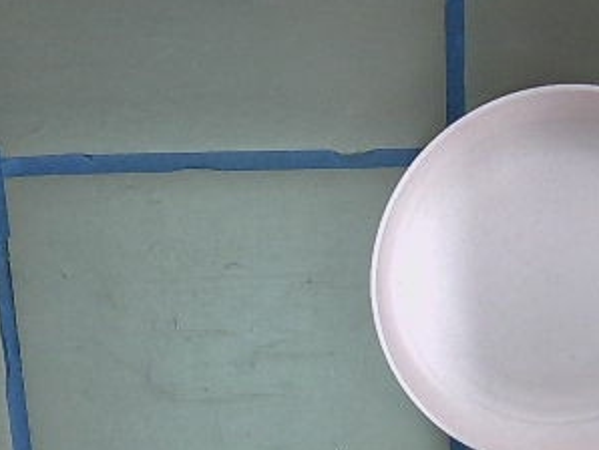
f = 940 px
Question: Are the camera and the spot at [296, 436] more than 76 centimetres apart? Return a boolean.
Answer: False

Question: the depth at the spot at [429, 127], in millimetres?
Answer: 478 millimetres.

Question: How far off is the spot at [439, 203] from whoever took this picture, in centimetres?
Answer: 47.3 centimetres.

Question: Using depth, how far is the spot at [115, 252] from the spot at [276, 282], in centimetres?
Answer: 8.4 centimetres.

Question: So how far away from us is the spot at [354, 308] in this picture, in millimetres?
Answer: 496 millimetres.

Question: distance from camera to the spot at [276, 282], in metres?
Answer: 0.499 metres.

